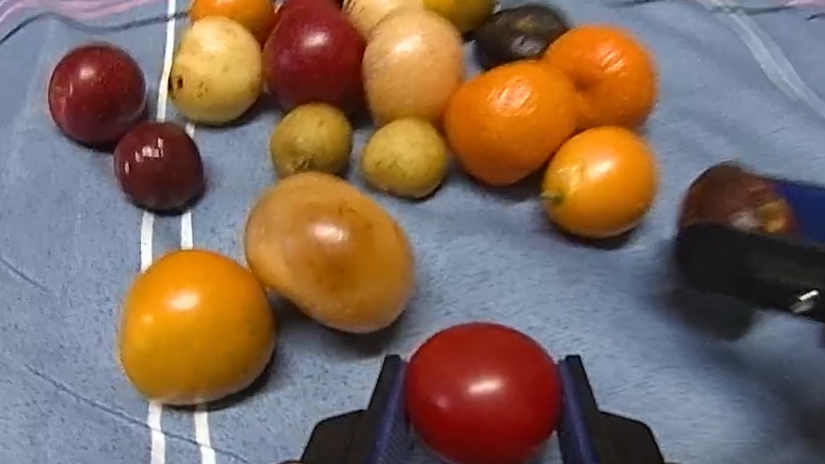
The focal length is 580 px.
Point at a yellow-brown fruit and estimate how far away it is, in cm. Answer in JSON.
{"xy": [330, 252], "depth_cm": 12.6}
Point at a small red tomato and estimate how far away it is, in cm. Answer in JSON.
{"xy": [483, 398], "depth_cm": 10.2}
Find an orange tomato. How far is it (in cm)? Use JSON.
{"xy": [196, 328], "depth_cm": 11.7}
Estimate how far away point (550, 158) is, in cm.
18.4
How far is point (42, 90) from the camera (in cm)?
19.0
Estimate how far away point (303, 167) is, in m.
0.177
